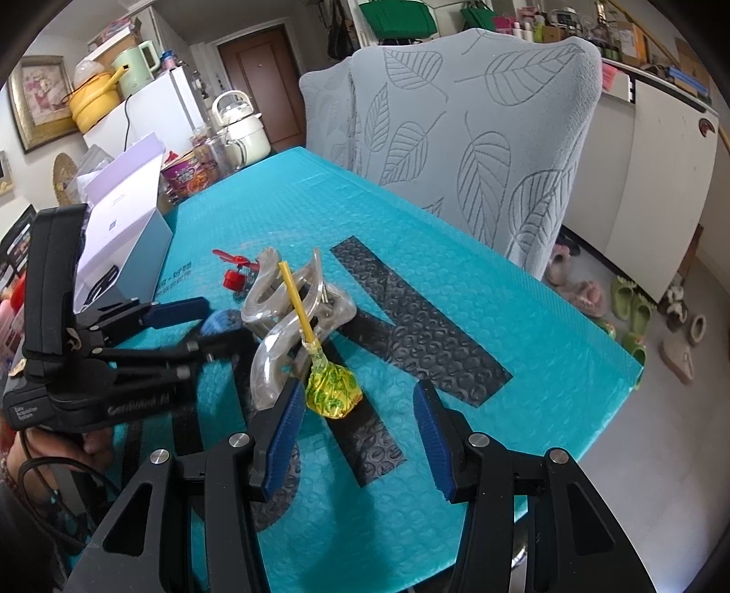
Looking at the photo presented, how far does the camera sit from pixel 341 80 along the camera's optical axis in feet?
1.934

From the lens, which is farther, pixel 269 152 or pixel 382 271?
pixel 269 152

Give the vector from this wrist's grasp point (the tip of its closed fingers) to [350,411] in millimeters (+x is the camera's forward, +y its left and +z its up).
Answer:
(6, 5, -14)

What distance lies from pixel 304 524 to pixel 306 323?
9.5 cm

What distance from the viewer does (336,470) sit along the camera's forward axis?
0.115 metres

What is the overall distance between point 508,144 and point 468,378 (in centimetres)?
26.7

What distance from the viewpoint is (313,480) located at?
11.5 centimetres

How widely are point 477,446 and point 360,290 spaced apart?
136 mm

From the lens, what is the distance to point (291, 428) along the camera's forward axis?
9.2 cm

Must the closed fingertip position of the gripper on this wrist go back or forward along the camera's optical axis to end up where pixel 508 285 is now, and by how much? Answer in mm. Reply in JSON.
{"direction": "forward", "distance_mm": 20}

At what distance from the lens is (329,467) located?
0.385 feet

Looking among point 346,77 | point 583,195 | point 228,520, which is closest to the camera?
point 228,520

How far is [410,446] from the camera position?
4.45 inches

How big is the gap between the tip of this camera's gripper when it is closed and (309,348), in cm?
3.1

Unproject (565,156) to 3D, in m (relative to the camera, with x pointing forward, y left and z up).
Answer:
(0.185, -0.200, 0.149)

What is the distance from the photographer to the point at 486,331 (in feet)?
0.449

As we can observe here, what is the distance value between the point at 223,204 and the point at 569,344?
1.509ft

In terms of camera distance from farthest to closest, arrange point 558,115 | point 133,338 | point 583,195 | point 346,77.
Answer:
1. point 583,195
2. point 346,77
3. point 133,338
4. point 558,115

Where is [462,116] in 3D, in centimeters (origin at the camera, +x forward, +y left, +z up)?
(27.7, -13.2, 24.8)

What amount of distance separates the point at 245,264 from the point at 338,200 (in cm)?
12.6

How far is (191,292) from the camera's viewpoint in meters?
0.246

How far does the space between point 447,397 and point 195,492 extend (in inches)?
4.32

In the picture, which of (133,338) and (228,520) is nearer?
(228,520)

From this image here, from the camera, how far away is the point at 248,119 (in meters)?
0.482

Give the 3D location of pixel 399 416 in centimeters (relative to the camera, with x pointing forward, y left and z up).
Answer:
(12.5, -1.9, -4.9)

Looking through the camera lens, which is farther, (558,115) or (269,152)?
(269,152)

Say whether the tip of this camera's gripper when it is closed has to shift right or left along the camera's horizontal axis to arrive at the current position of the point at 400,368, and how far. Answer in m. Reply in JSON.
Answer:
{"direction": "right", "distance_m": 0.020}
